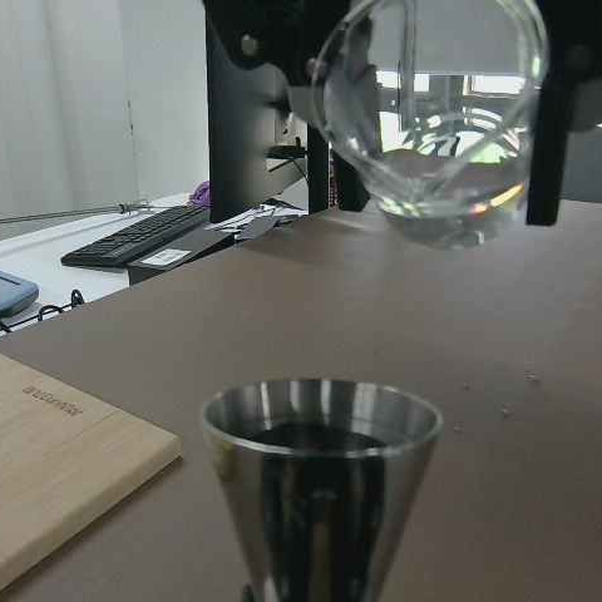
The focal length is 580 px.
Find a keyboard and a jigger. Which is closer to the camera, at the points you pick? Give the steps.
Keyboard: pixel (126, 245), depth ≈ 118.9 cm
Jigger: pixel (320, 460), depth ≈ 10.1 cm
Comparison: 10.1 < 118.9
Closer to the camera: jigger
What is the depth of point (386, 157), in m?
0.13
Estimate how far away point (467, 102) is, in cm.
12.1
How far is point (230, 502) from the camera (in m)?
0.11
